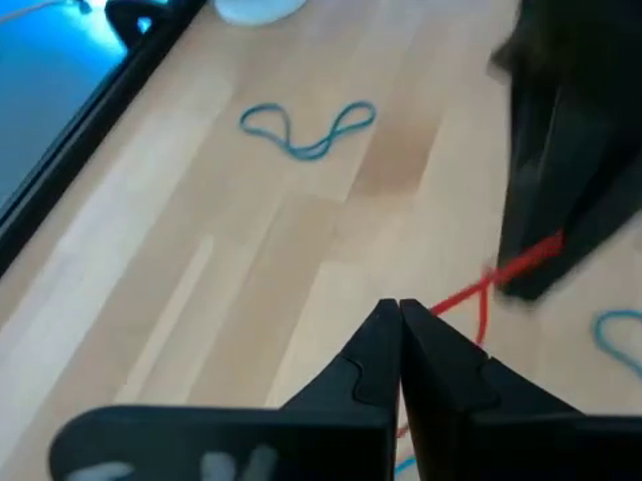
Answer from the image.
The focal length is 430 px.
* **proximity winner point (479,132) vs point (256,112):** Point (479,132)
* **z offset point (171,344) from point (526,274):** 164mm
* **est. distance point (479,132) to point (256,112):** 188mm
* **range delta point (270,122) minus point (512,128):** 229mm
